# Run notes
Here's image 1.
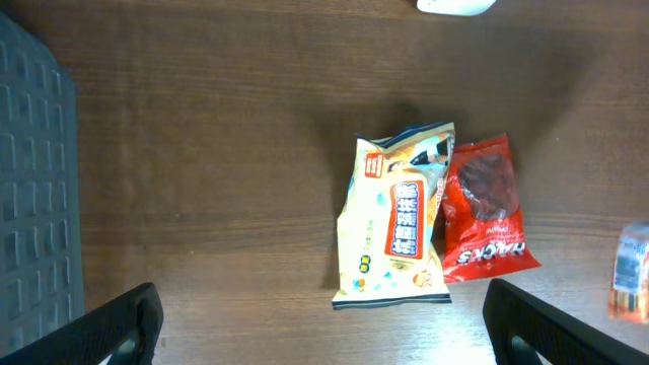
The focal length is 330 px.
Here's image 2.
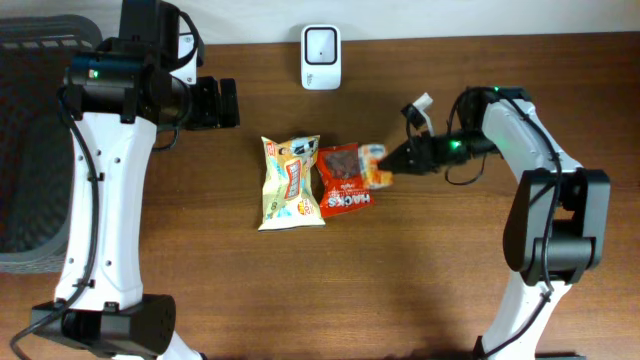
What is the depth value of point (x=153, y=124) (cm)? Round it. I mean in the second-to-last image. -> ~37cm
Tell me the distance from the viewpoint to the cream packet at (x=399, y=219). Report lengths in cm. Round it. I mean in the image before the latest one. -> ~35cm
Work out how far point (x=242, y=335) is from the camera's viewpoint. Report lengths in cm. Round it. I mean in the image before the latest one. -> ~39cm
